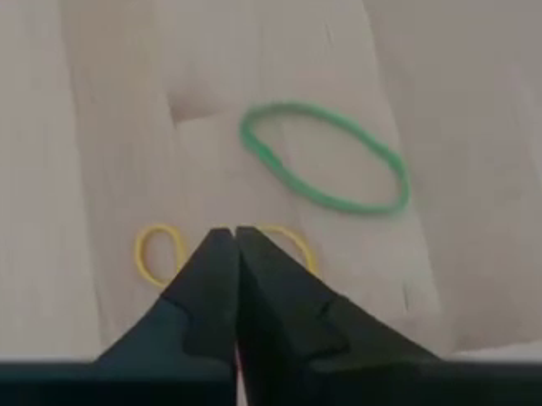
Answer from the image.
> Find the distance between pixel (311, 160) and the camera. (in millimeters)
Estimated at 238 millimetres.
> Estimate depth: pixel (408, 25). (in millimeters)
Close to 245 millimetres.
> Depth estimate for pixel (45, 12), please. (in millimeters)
Somewhere near 253 millimetres.
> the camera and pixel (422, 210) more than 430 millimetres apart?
No.
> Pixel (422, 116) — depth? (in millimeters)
239 millimetres or so.
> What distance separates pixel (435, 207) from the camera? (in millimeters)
It's roughly 234 millimetres from the lens.
